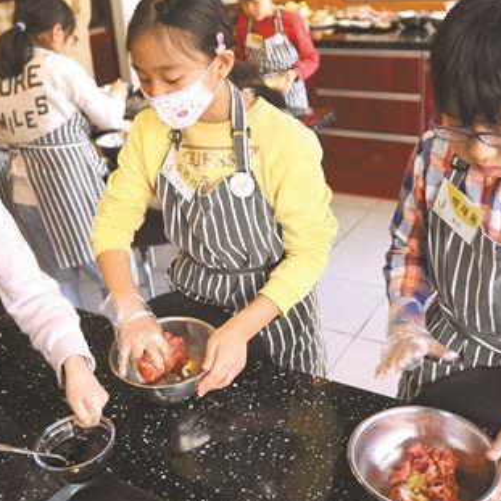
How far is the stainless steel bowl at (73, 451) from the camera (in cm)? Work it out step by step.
Endpoints: (33, 449), (113, 449)
Real span ≈ 14.1 cm
Span in pixels = 113 - 33 = 80 px
Focal length ≈ 660 px
Depth = focal length × real span / span in pixels = 660 × 14.1 / 80 = 116.3 cm
